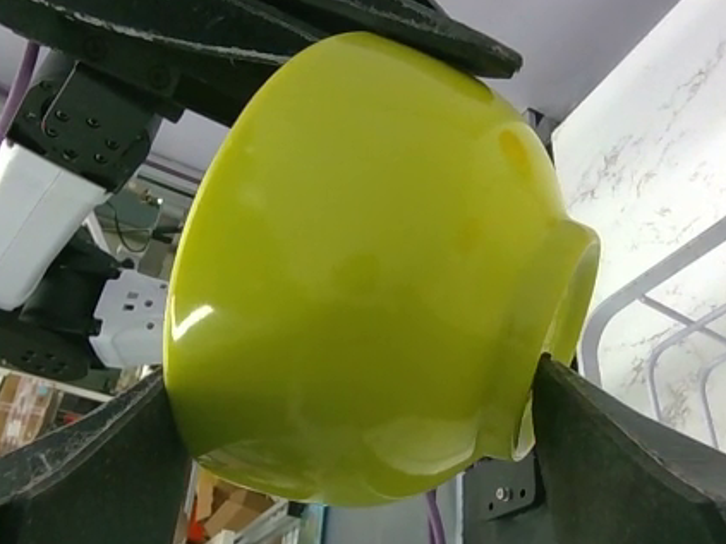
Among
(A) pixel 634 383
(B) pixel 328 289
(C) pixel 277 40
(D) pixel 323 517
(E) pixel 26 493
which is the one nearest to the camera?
(E) pixel 26 493

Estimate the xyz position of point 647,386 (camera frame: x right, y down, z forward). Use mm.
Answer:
(183, 74, 426)

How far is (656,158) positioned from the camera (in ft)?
1.622

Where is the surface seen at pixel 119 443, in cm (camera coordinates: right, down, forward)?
(-3.6, 2.6, 10.0)

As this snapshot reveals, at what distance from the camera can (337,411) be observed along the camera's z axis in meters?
0.118

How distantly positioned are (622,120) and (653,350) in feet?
0.706

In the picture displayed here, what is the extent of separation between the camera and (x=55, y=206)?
370 mm

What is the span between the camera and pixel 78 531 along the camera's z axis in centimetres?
8.5

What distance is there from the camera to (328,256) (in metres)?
0.114

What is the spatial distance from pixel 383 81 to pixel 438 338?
49 millimetres

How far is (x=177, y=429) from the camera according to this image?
0.127 metres

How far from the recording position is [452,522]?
576 mm

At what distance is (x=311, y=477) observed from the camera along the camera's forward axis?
127mm

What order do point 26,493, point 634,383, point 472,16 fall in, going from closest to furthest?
point 26,493 → point 634,383 → point 472,16

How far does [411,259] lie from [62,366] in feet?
1.433

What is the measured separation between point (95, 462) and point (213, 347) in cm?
2.9

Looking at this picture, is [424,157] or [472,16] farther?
[472,16]

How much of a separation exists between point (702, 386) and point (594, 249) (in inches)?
11.78

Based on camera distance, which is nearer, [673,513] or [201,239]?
[673,513]

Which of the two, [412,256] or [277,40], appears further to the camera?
[277,40]

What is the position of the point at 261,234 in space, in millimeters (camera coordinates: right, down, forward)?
(-17, -6, 114)

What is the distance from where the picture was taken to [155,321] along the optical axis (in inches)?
19.07

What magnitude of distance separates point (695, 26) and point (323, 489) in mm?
508
